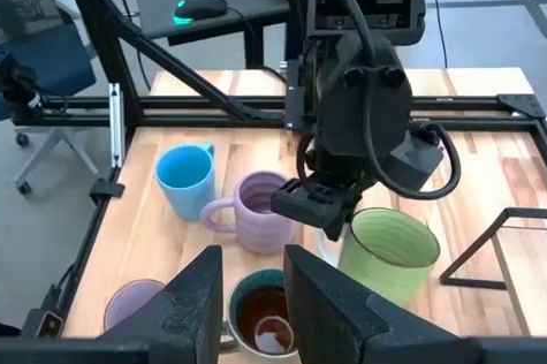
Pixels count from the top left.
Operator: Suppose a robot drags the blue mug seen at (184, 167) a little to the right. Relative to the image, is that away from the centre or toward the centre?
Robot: toward the centre
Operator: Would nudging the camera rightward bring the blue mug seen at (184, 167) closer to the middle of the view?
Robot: no
